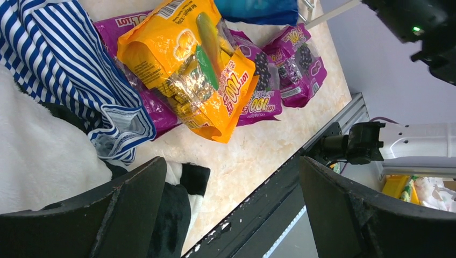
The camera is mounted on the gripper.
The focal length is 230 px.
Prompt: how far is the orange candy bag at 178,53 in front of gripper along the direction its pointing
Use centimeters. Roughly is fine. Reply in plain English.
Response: In the gripper's forward direction, the gap from the tips to the orange candy bag at 178,53 measures 14 centimeters.

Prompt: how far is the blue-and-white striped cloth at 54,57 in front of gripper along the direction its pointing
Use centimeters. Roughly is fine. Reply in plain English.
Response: In the gripper's forward direction, the gap from the tips to the blue-and-white striped cloth at 54,57 measures 14 centimeters.

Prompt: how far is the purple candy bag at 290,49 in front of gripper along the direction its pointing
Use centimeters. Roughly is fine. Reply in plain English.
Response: In the gripper's forward direction, the gap from the tips to the purple candy bag at 290,49 measures 34 centimeters.

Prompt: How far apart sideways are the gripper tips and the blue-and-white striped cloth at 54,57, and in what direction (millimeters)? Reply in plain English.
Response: Measured sideways from the fingers, the position of the blue-and-white striped cloth at 54,57 is 199 millimeters left.

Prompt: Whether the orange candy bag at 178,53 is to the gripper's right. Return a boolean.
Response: false

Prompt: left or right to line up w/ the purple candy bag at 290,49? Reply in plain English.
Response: To reach the purple candy bag at 290,49, the hand has to go right.

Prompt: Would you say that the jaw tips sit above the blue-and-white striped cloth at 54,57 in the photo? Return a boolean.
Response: False.

